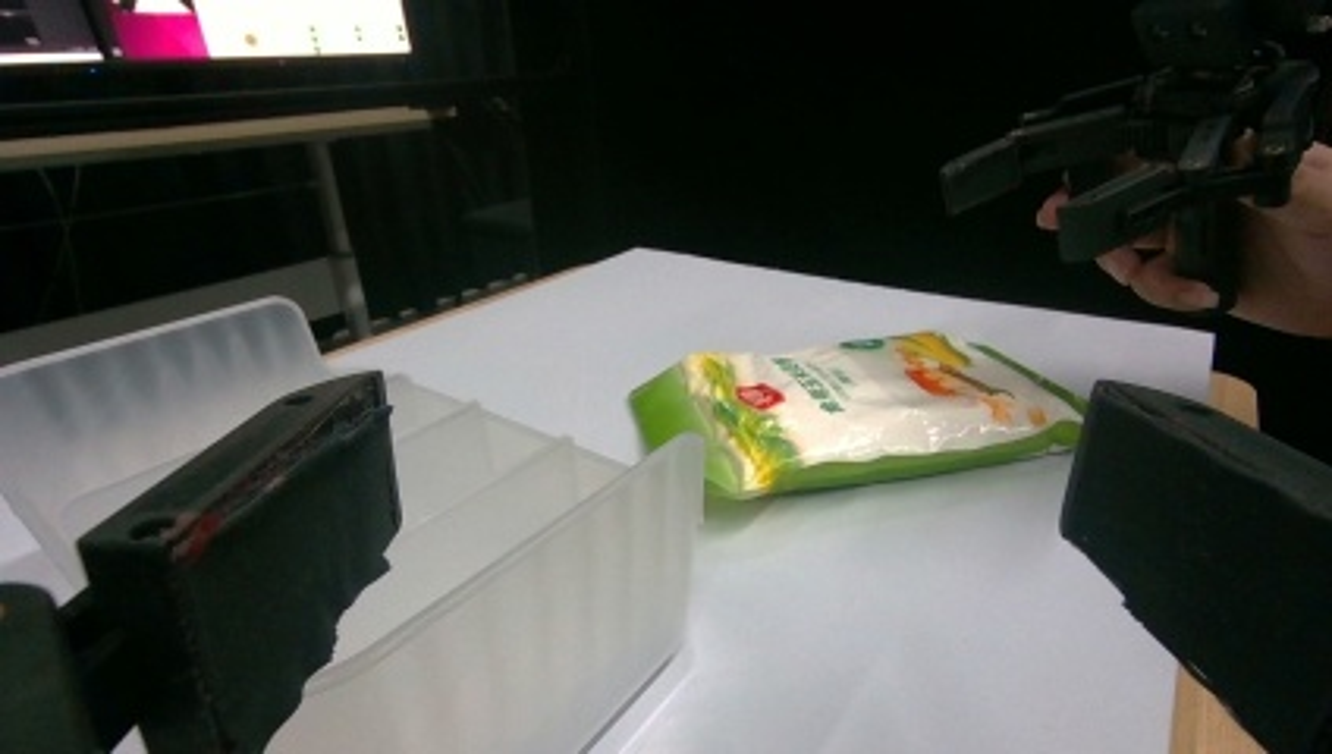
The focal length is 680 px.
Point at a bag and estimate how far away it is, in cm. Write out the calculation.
Pixel: (849, 409)
Edges: (638, 434), (1070, 391)
Span in the image = √((1070 − 638)² + (434 − 391)²) = 434 px
Actual span ≈ 22.9 cm
Distance from the camera = focal length × actual span / span in the image = 680 × 22.9 / 434 = 35.9 cm
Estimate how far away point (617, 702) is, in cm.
20.3
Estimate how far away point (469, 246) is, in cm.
259.0
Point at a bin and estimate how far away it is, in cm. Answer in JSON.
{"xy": [519, 598], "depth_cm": 14.7}
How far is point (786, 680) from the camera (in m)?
0.223
